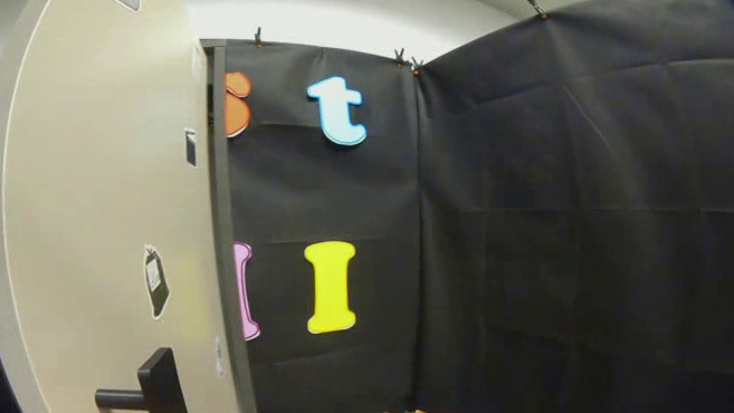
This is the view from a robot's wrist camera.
Of the spot at (413, 179) and the spot at (482, 212), the more remote from the camera is the spot at (413, 179).
The spot at (581, 192) has a depth from the camera of 801 millimetres.
The image puts the spot at (392, 127) at a depth of 1359 millimetres.
The spot at (256, 381) appears at a camera distance of 1002 millimetres.
distance from the spot at (482, 212) to the spot at (308, 325) is roughly 700 millimetres
